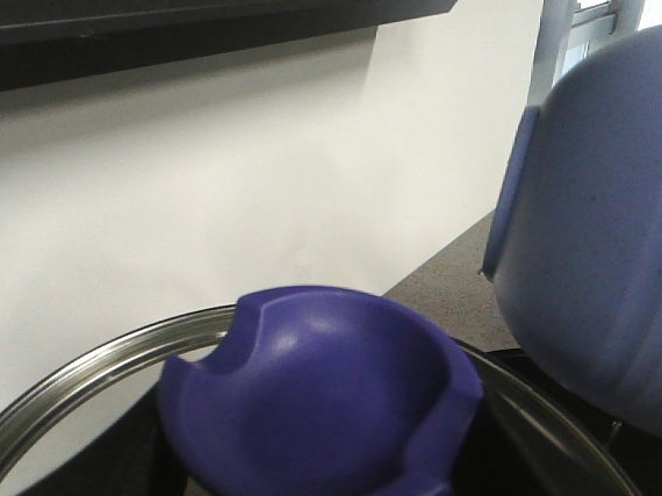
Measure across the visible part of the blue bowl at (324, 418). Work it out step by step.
Real size ~ 5.5 cm
Edge pixels: (177, 357), (456, 453)
Size in the image = sqrt((456 - 177)**2 + (453 - 357)**2) = 295 px
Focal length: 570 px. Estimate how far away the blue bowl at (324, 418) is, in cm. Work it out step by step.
Distance = focal length * real size / size in the image = 570 * 5.5 / 295 = 10.6 cm
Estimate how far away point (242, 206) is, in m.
0.408
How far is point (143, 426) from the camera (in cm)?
10.1
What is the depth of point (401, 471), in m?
0.100
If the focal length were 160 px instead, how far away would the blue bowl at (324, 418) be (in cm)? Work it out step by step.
Distance = focal length * real size / size in the image = 160 * 5.5 / 295 = 3.0 cm
